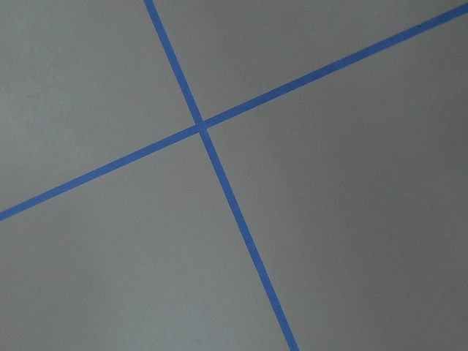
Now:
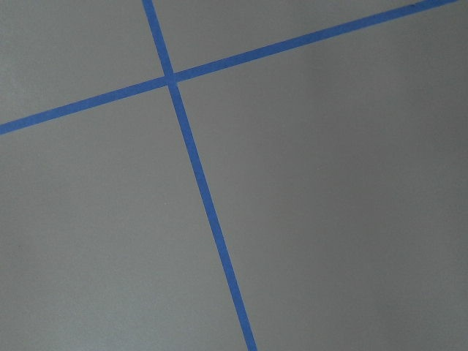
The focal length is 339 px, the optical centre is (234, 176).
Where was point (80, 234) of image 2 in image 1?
[138, 268]
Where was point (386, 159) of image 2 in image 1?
[411, 174]
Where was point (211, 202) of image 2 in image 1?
[248, 230]
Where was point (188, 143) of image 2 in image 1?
[222, 180]
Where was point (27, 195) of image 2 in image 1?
[93, 239]
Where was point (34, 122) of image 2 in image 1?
[93, 177]
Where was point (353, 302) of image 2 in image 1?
[396, 316]
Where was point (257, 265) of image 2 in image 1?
[296, 285]
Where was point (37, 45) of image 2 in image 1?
[90, 113]
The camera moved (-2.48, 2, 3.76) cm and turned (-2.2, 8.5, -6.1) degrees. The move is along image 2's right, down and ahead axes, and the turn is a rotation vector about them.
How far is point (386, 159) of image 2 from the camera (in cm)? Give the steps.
Match in image 1: (411, 174)
Lens distortion: small
With the camera's turn undone = (411, 174) rotated by (2.2, -8.5, 6.1) degrees = (351, 177)
Disparity in x = 351 - 386 = -35 px
Pixels from centre = 351 - 234 = 117 px
Depth = (focal length · move right - pixels from centre · move ahead) / disparity = (339 · (-2.48) - 117 · 3.76) / (-35) = (-840.72 - 439.92) / (-35) = -1280.64 / (-35) = 36.6 cm
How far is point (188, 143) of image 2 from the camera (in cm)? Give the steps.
Match in image 1: (222, 180)
Lens distortion: small
With the camera's turn undone = (222, 180) rotated by (2.2, -8.5, 6.1) degrees = (171, 163)
Disparity in y = 163 - 143 = 20 px
Pixels from centre = 163 - 176 = -13 px
Depth = (focal length · move down - pixels from centre · move ahead) / disparity = (339 · 2 - (-13) · 3.76) / 20 = (678 - (-48.88)) / 20 = 726.88 / 20 = 36.3 cm
